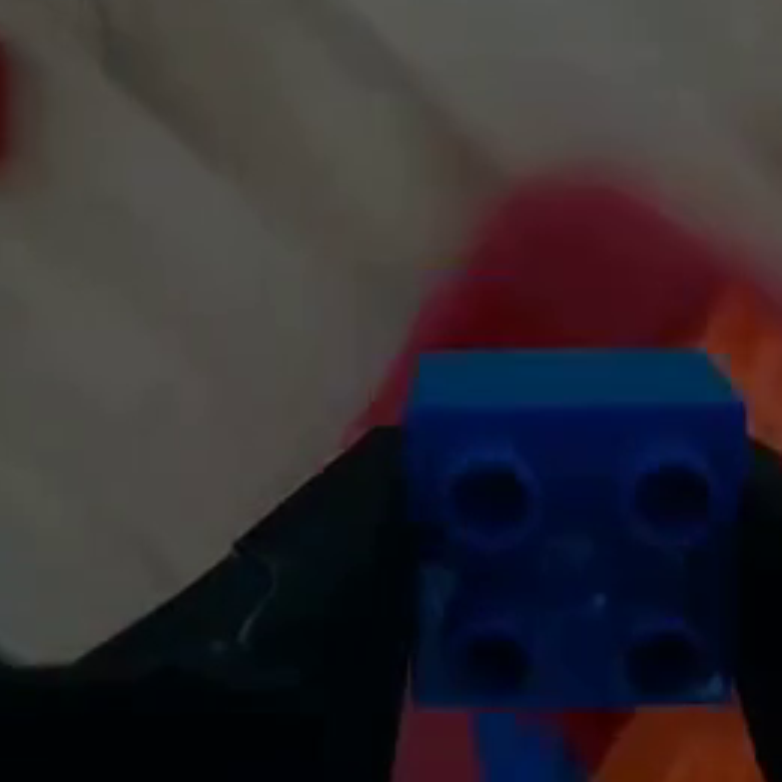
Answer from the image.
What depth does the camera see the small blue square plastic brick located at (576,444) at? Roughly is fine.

9 centimeters from the camera.

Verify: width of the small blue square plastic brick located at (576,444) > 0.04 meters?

No.

